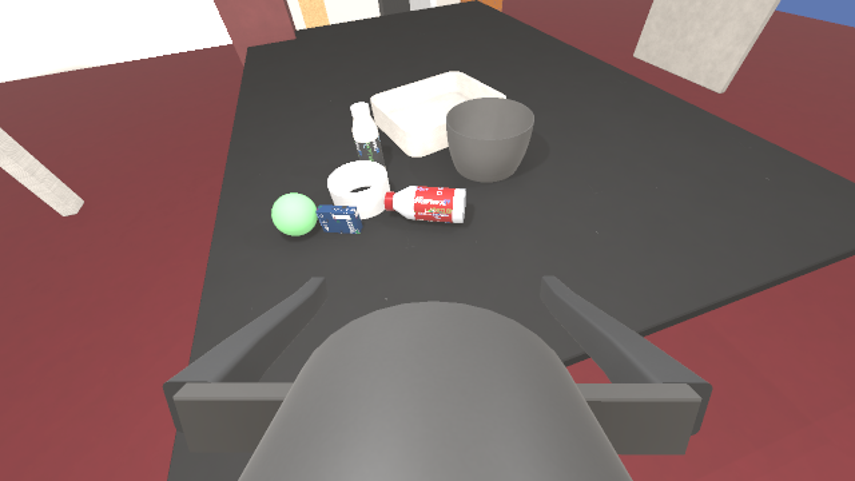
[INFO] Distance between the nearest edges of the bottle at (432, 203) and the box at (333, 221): 42 mm
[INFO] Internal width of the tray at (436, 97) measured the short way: 197 mm
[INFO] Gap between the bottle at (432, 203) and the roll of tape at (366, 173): 8 mm
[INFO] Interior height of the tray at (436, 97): 47 mm
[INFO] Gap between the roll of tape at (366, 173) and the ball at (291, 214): 31 mm
